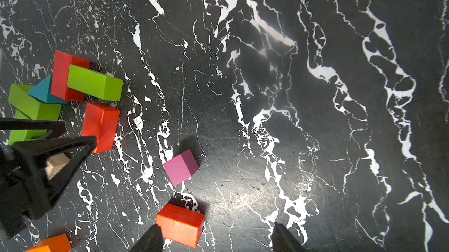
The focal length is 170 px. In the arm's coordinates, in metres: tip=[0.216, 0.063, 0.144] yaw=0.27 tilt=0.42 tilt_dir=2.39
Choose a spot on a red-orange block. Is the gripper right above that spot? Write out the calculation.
Red-orange block: at (179, 222)
Where the gripper would land: (247, 165)
Offset right in the picture ≈ -0.082 m
Offset up in the picture ≈ -0.069 m
Picture right, in the arm's axes = (cos(yaw), sin(yaw)) = (cos(0.27), sin(0.27)) = (0.964, 0.267)
Picture up, in the arm's axes = (-sin(yaw), cos(yaw)) = (-0.267, 0.964)
Move = offset right × picture right + offset up × picture up = -0.082 × (0.964, 0.267) + (-0.069) × (-0.267, 0.964) = (-0.061, -0.088) m
Goal = tip + move = (0.216, 0.063) + (-0.061, -0.088) = (0.155, -0.025) m
Distance to move = √((-0.061)² + (-0.088)²) = 0.107 m
Lined up (within 0.02 m)? 0.107 ≥ 0.02, so no
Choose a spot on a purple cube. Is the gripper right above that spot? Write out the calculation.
Purple cube: at (181, 167)
Where the gripper would land: (247, 165)
Offset right in the picture ≈ -0.077 m
Offset up in the picture ≈ 0.000 m
Picture right, in the arm's axes = (cos(yaw), sin(yaw)) = (cos(0.27), sin(0.27)) = (0.964, 0.267)
Picture up, in the arm's axes = (-sin(yaw), cos(yaw)) = (-0.267, 0.964)
Move = offset right × picture right + offset up × picture up = -0.077 × (0.964, 0.267) + 0.000 × (-0.267, 0.964) = (-0.074, -0.021) m
Goal = tip + move = (0.216, 0.063) + (-0.074, -0.021) = (0.142, 0.042) m
Distance to move = √((-0.074)² + (-0.021)²) = 0.077 m
Lined up (within 0.02 m)? 0.077 ≥ 0.02, so no
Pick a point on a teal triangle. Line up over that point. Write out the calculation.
Teal triangle: at (40, 91)
Where the gripper would land: (247, 165)
Offset right in the picture ≈ -0.291 m
Offset up in the picture ≈ 0.091 m
Picture right, in the arm's axes = (cos(yaw), sin(yaw)) = (cos(0.27), sin(0.27)) = (0.964, 0.267)
Picture up, in the arm's axes = (-sin(yaw), cos(yaw)) = (-0.267, 0.964)
Move = offset right × picture right + offset up × picture up = -0.291 × (0.964, 0.267) + 0.091 × (-0.267, 0.964) = (-0.305, 0.010) m
Goal = tip + move = (0.216, 0.063) + (-0.305, 0.010) = (-0.089, 0.073) m
Distance to move = √((-0.305)² + 0.010²) = 0.305 m
Already lined up (within 0.02 m)? 0.305 ≥ 0.02, so no
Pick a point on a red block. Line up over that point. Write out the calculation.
Red block: at (100, 122)
Where the gripper would land: (247, 165)
Offset right in the picture ≈ -0.193 m
Offset up in the picture ≈ 0.050 m
Picture right, in the arm's axes = (cos(yaw), sin(yaw)) = (cos(0.27), sin(0.27)) = (0.964, 0.267)
Picture up, in the arm's axes = (-sin(yaw), cos(yaw)) = (-0.267, 0.964)
Move = offset right × picture right + offset up × picture up = -0.193 × (0.964, 0.267) + 0.050 × (-0.267, 0.964) = (-0.199, -0.003) m
Goal = tip + move = (0.216, 0.063) + (-0.199, -0.003) = (0.017, 0.060) m
Distance to move = √((-0.199)² + (-0.003)²) = 0.199 m
Already lined up (within 0.02 m)? 0.199 ≥ 0.02, so no
